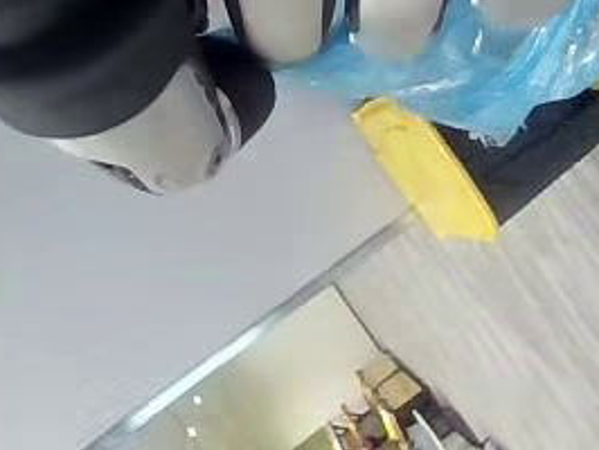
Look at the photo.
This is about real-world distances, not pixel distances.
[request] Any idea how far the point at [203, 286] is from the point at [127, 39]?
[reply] 1313 millimeters
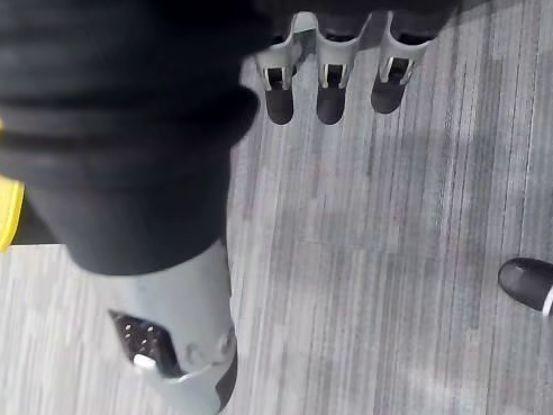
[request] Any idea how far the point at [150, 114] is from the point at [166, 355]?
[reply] 51 millimeters
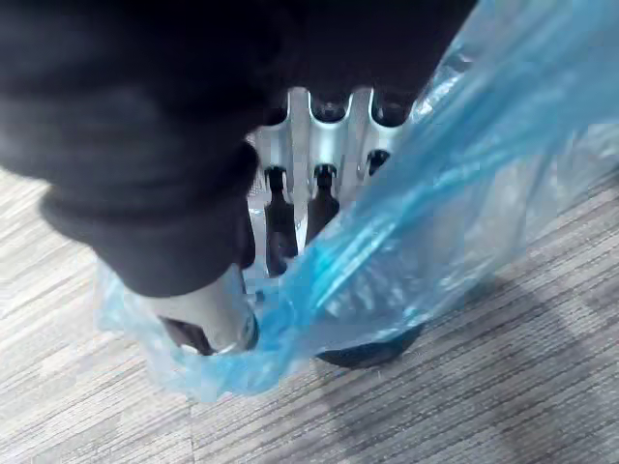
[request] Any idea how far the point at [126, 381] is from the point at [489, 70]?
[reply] 448 millimeters
